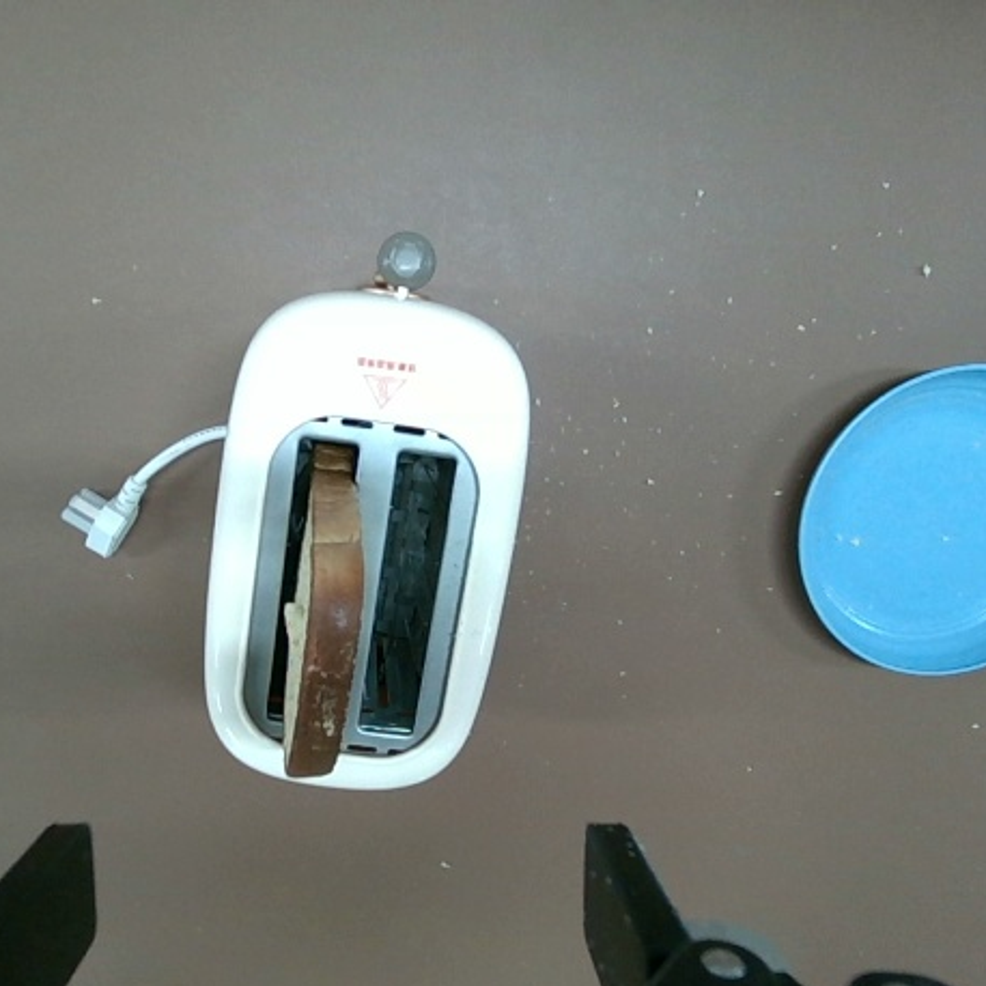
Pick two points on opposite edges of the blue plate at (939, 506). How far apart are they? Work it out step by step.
Real size ≈ 19.4 cm
Edges: (937, 371), (937, 672)
Size in pixels = 672 − 371 = 301 px
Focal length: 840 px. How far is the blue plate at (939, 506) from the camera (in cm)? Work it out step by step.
Depth = focal length × real size ÷ size in pixels = 840 × 19.4 ÷ 301 = 54.1 cm
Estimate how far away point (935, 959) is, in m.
0.614
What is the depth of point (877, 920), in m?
0.605
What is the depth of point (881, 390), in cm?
51.4
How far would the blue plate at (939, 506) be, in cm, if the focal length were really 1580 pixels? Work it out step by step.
Depth = focal length × real size ÷ size in pixels = 1580 × 19.4 ÷ 301 = 101.8 cm
